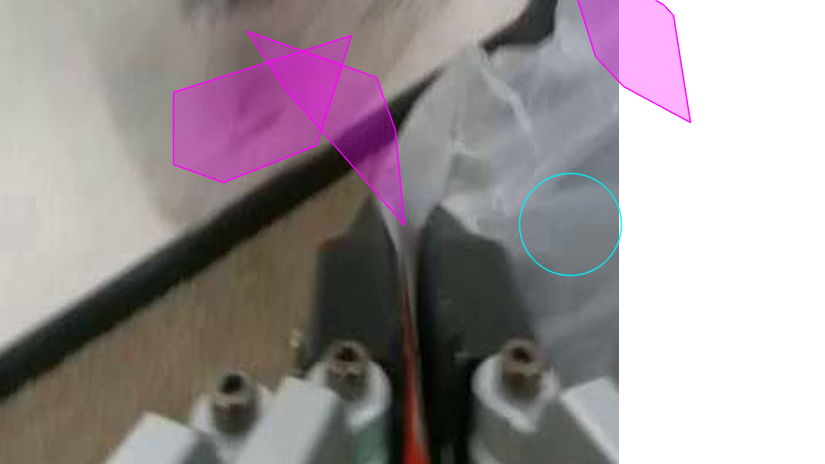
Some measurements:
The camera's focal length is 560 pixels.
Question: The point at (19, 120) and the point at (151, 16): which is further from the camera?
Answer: point at (19, 120)

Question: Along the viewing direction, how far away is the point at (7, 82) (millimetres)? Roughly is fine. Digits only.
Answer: 370

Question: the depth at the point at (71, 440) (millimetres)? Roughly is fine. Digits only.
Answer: 537

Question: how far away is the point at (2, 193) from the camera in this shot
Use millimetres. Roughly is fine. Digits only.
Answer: 419

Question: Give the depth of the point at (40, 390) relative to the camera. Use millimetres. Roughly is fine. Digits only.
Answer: 557

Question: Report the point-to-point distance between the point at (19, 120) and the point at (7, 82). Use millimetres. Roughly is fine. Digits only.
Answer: 25

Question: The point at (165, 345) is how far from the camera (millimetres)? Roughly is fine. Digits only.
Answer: 567

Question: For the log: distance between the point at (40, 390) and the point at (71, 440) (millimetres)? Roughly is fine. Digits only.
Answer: 52

